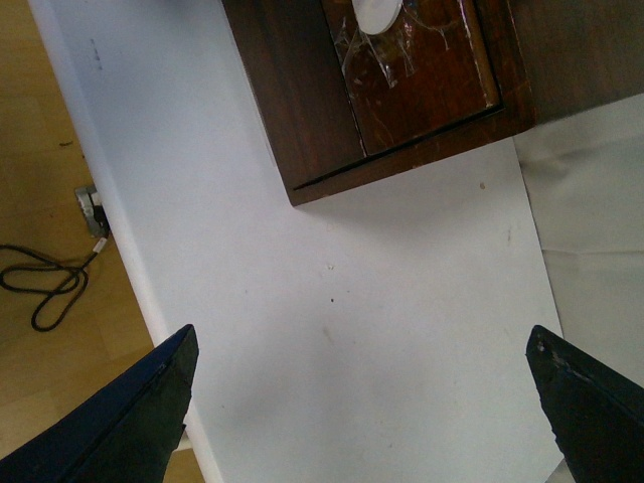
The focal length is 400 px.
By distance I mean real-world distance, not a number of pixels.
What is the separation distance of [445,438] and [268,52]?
40.1 cm

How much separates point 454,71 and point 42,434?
7.11 inches

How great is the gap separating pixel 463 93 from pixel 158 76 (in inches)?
8.57

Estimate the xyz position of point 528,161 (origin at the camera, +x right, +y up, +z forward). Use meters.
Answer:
(0.268, 0.110, 0.515)

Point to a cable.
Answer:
(45, 282)

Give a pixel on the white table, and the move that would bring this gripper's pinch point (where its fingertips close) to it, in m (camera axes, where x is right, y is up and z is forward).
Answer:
(333, 303), offset (0.002, -0.028, 0.252)

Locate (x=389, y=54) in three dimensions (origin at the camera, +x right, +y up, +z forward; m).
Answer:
(0.033, 0.093, 0.193)

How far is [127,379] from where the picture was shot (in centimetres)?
7.6

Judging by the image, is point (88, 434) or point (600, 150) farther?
point (600, 150)

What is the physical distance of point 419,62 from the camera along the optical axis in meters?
0.182

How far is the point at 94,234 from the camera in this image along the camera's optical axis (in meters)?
0.924

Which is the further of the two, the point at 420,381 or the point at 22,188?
the point at 22,188

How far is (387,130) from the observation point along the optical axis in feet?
0.691

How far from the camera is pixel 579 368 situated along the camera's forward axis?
0.082m

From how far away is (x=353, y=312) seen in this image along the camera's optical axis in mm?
365

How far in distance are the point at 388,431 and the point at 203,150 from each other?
0.983ft

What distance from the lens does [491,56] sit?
0.161 m

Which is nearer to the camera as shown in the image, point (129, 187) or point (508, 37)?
point (508, 37)

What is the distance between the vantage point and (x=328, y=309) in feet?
1.146
